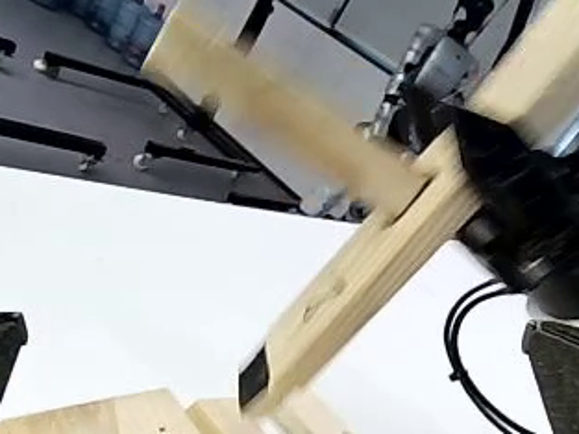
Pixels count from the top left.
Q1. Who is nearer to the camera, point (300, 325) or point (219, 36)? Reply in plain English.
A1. Of point (219, 36) and point (300, 325), the one nearer the lens is point (219, 36).

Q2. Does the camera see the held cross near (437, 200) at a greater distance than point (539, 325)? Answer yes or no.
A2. yes

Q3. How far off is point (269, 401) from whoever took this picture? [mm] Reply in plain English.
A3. Point (269, 401) has a depth from the camera of 262 mm.

